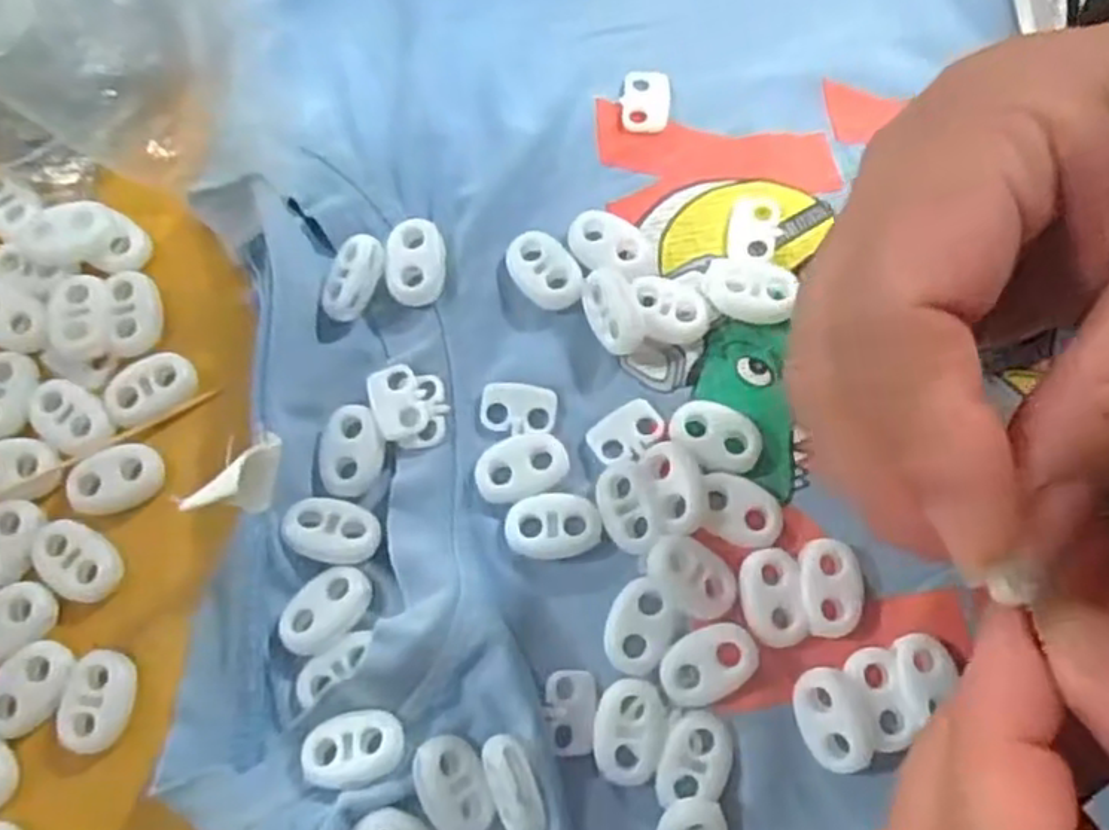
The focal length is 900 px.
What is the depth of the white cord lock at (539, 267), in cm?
22.6
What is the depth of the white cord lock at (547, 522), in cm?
21.0
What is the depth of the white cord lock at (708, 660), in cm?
19.8
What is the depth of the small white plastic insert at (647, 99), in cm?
24.0
